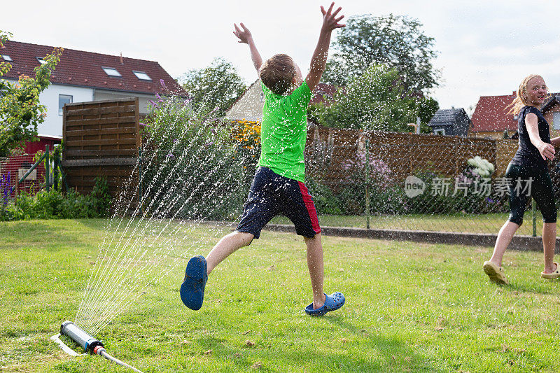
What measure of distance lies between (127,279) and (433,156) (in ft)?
27.8

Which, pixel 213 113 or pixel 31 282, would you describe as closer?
pixel 31 282

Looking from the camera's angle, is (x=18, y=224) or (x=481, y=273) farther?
(x=18, y=224)

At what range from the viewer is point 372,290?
4.05 m

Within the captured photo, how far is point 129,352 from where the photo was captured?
2.61 meters

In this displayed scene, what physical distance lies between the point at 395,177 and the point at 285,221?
2666 millimetres

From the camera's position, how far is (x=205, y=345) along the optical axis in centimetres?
274

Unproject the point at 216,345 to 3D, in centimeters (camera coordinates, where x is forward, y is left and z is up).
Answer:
(275, 35, -87)

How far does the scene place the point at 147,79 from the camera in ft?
118

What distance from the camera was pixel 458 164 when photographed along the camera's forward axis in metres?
11.5

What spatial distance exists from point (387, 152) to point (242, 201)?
325 centimetres

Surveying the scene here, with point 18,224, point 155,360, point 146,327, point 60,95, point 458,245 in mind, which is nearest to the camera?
point 155,360

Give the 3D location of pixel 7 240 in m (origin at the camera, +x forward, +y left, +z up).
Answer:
(6.59, 3.57, -0.71)

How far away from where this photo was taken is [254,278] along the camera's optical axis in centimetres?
442

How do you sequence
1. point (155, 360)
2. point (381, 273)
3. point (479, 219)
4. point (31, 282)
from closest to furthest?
point (155, 360) → point (31, 282) → point (381, 273) → point (479, 219)

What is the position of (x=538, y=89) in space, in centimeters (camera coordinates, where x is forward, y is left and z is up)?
(470, -242, 91)

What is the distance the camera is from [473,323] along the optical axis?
320cm

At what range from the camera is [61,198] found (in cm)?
1006

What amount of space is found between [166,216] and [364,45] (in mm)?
21874

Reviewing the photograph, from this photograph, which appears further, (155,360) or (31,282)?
(31,282)

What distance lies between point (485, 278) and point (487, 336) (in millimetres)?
1918

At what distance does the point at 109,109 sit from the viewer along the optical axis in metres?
10.3

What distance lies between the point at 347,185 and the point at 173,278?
21.5 ft
